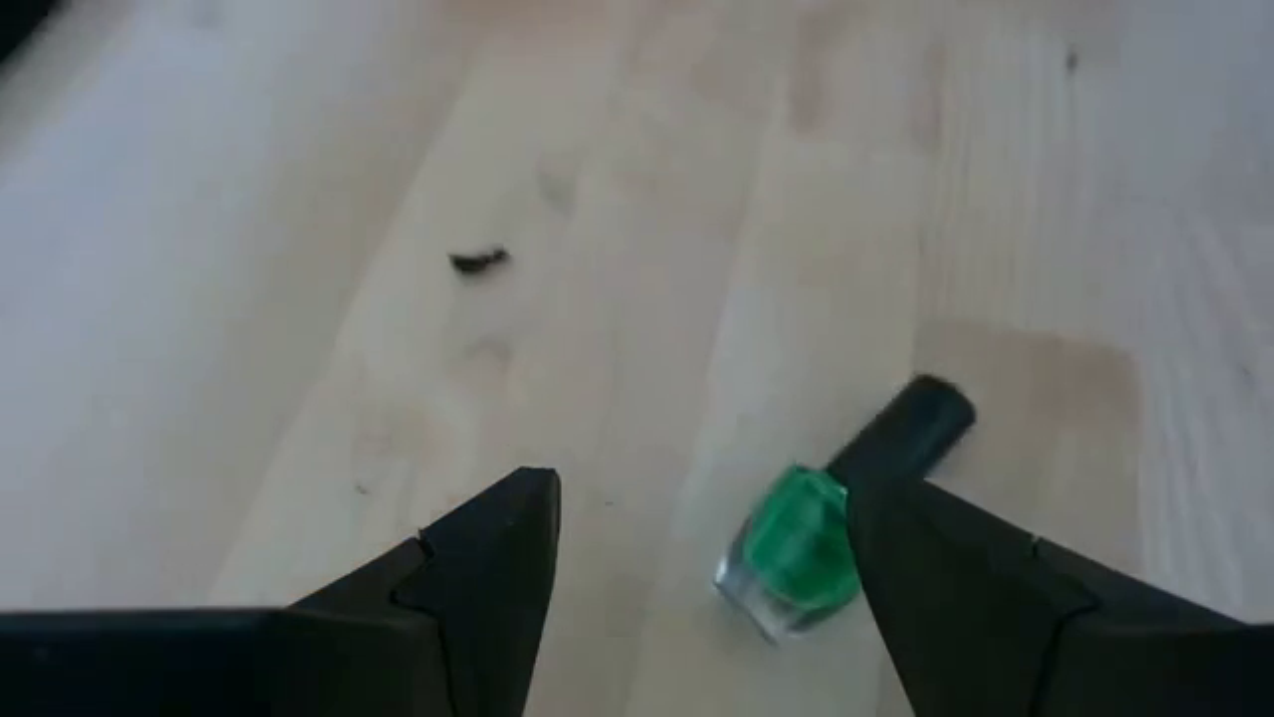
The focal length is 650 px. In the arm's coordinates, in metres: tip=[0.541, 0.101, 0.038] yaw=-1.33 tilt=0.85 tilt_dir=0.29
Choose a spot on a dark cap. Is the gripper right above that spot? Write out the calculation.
Dark cap: pixel (910, 427)
Spot straight below the gripper: (699, 524)
Offset right in the picture ≈ 0.046 m
Offset up in the picture ≈ 0.018 m
Picture right, in the arm's axes = (cos(yaw), sin(yaw)) = (cos(-1.33), sin(-1.33)) = (0.238, -0.971)
Picture up, in the arm's axes = (-sin(yaw), cos(yaw)) = (0.971, 0.238)
Move = offset right * picture right + offset up * picture up = 0.046 * (0.238, -0.971) + 0.018 * (0.971, 0.238) = (0.028, -0.040) m
Target = tip + move = (0.541, 0.101) + (0.028, -0.040) = (0.569, 0.061) m
Length of the move = sqrt(0.028^2 + (-0.040)^2) = 0.049 m
Lined up (within 0.02 m)? 0.049 >= 0.02, so no
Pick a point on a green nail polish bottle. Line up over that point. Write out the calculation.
Green nail polish bottle: pixel (801, 552)
Spot straight below the gripper: (699, 524)
Offset right in the picture ≈ 0.020 m
Offset up in the picture ≈ -0.008 m
Picture right, in the arm's axes = (cos(yaw), sin(yaw)) = (cos(-1.33), sin(-1.33)) = (0.238, -0.971)
Picture up, in the arm's axes = (-sin(yaw), cos(yaw)) = (0.971, 0.238)
Move = offset right * picture right + offset up * picture up = 0.020 * (0.238, -0.971) + (-0.008) * (0.971, 0.238) = (-0.003, -0.021) m
Target = tip + move = (0.541, 0.101) + (-0.003, -0.021) = (0.538, 0.080) m
Length of the move = sqrt((-0.003)^2 + (-0.021)^2) = 0.021 m
Lined up before the move (within 0.02 m)? 0.021 >= 0.02, so no
